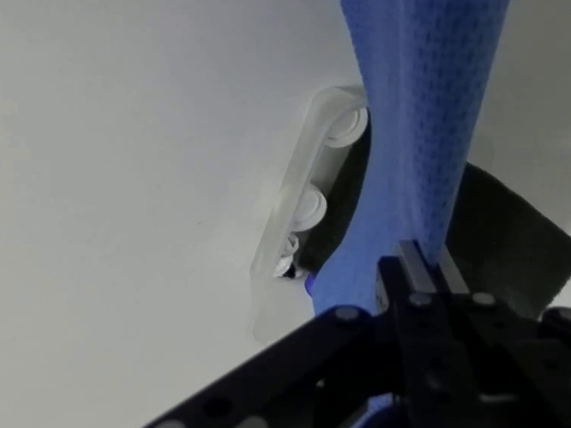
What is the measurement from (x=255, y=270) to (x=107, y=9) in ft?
0.603

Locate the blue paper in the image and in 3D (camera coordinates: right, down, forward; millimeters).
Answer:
(443, 86), at (42, -34, 142)

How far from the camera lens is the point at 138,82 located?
0.271 m

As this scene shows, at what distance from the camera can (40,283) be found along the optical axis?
1.054ft

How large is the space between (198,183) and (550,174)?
26.7 centimetres

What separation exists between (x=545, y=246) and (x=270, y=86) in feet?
0.547

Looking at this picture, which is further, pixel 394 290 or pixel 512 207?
pixel 512 207

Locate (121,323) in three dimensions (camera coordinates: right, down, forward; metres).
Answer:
(-0.103, 0.070, 0.359)

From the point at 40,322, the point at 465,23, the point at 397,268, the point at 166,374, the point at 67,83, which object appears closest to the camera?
the point at 465,23

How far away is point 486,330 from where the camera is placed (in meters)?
0.117

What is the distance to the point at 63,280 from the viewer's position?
0.325 meters

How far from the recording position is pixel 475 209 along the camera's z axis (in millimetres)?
286

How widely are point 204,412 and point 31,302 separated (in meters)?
0.270

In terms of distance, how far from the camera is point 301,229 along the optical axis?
344mm

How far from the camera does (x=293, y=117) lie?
0.310 m

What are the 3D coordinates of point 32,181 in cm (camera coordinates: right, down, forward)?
(-12.4, -1.6, 28.4)

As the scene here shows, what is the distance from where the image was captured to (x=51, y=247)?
310 millimetres

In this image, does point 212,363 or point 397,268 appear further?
point 212,363
